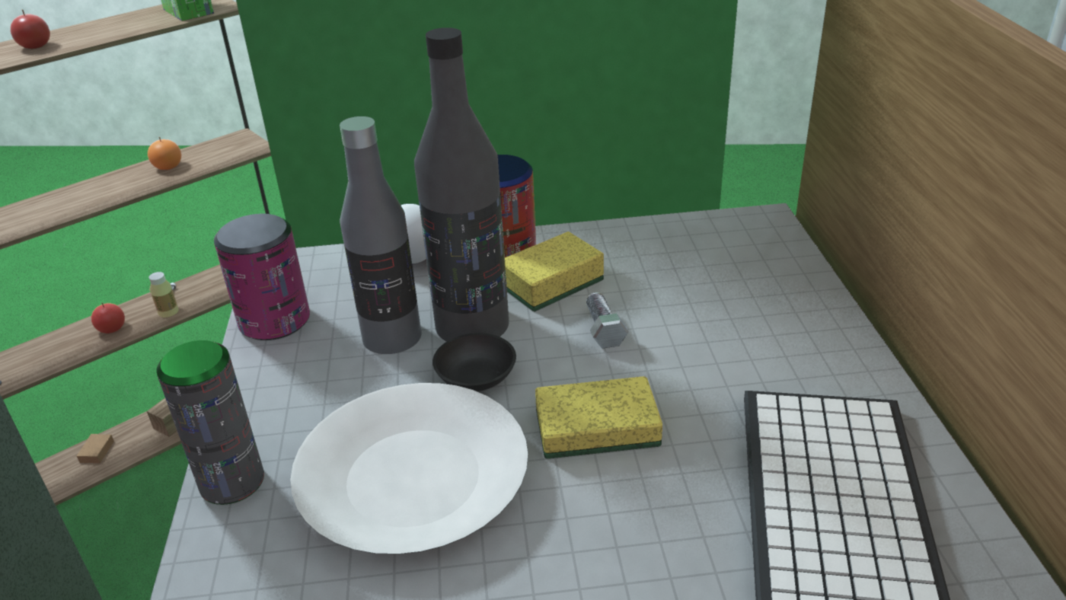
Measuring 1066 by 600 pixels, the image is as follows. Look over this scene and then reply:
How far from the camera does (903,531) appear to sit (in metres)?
0.664

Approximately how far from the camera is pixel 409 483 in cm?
74.2

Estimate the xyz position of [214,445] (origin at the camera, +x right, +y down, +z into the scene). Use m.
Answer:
(-0.245, 0.112, 0.695)

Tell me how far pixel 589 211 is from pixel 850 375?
2.111 ft

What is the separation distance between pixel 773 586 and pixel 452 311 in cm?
39.5

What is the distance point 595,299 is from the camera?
2.989 feet

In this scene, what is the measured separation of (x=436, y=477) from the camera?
0.746m

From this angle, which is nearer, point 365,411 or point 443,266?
point 365,411

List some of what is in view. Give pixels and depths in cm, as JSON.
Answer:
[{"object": "bottle", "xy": [377, 246], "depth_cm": 82.0}, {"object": "bowl", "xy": [474, 361], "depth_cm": 87.0}]

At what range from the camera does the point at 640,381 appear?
80.0 centimetres

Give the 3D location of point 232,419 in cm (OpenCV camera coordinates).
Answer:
(-23.1, 9.2, 69.6)

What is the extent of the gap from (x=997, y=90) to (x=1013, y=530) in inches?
13.13

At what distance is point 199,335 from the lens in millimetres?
2395

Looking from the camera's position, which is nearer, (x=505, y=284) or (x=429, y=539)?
(x=429, y=539)

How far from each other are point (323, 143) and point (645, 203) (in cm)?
49.5

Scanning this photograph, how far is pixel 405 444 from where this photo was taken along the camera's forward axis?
78.0 cm

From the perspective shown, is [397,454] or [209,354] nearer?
[209,354]

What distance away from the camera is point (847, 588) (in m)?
0.625
